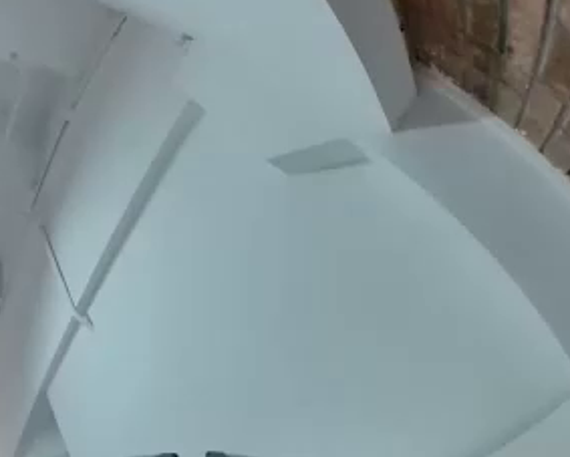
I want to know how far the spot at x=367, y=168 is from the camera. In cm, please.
91.0cm.

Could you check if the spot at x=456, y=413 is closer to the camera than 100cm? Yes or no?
Yes.

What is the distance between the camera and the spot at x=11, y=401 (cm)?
178.0cm.

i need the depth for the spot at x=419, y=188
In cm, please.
83.5cm.

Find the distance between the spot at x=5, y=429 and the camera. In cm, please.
182.5cm.

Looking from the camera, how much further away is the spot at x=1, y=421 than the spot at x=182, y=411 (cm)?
83.4cm.

